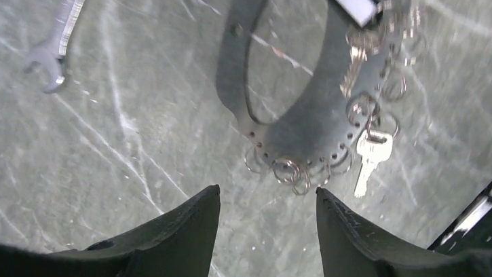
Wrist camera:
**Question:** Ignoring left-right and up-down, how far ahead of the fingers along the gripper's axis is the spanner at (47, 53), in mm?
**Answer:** 125 mm

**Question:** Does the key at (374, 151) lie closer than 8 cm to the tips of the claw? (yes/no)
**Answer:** No

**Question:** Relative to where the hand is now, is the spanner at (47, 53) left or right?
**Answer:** Left

